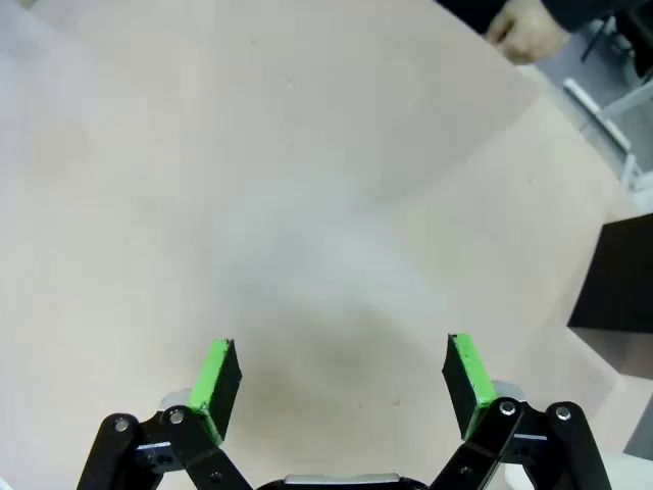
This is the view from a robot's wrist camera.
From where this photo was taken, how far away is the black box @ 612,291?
around 0.245 m
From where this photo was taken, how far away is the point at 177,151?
around 0.247 m
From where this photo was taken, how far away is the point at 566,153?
around 0.296 m
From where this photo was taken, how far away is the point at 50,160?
around 0.231 m
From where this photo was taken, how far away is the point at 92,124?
around 0.239 m
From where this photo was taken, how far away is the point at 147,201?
around 0.241 m
